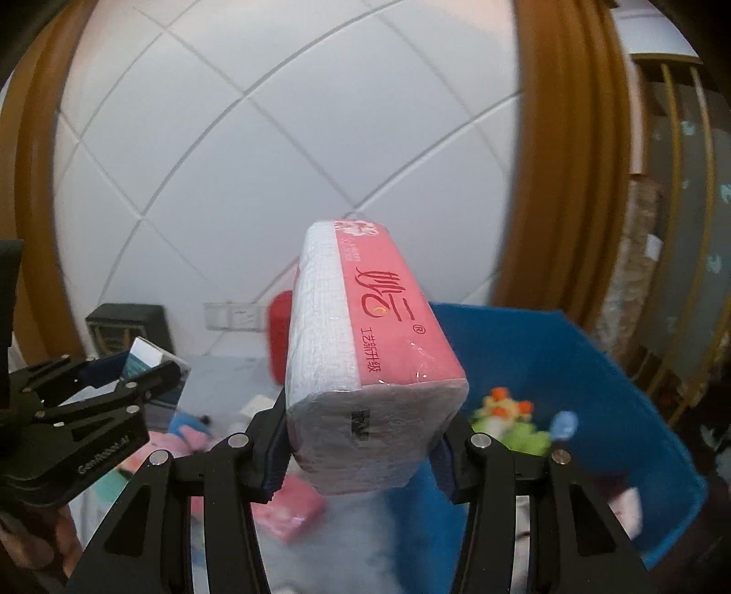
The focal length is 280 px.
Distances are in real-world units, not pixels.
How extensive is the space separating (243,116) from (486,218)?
2.216 feet

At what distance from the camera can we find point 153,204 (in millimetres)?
534

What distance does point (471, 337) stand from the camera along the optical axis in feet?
1.758

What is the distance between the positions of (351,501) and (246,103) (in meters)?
0.845

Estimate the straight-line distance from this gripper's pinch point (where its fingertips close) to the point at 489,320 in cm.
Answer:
47.0

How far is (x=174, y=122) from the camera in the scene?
0.453m

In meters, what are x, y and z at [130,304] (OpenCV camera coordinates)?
(-0.649, -0.019, 0.600)

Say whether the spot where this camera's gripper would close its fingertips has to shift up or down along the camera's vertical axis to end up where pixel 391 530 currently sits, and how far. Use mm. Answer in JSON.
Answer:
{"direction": "down", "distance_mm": 326}

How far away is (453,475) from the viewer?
67mm

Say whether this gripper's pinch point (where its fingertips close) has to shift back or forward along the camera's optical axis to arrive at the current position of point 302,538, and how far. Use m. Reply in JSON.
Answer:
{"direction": "forward", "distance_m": 0.208}

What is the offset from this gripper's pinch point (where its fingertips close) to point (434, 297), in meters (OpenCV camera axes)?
(0.209, -0.076, 0.651)

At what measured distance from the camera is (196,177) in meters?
0.535

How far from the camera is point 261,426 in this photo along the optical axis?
0.083 m

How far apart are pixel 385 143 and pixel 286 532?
79.1cm

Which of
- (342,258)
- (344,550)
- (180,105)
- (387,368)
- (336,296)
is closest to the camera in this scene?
(387,368)

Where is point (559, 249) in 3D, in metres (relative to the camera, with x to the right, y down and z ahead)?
(0.532, -0.165, 0.604)

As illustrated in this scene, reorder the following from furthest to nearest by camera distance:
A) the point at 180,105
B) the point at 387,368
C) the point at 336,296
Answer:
the point at 180,105
the point at 336,296
the point at 387,368

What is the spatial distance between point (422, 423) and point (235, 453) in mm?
56

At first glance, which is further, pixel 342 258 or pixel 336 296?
pixel 342 258

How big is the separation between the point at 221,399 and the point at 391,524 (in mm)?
472

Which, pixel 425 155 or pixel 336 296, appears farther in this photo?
pixel 425 155

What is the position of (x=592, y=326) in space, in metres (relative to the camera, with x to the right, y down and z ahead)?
(0.832, 0.054, 0.754)

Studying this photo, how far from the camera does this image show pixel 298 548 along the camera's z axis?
319 mm

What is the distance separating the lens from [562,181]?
0.544 metres

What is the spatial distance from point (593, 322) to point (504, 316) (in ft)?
1.907

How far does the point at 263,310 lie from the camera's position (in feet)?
2.326

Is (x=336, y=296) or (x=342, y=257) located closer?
(x=336, y=296)
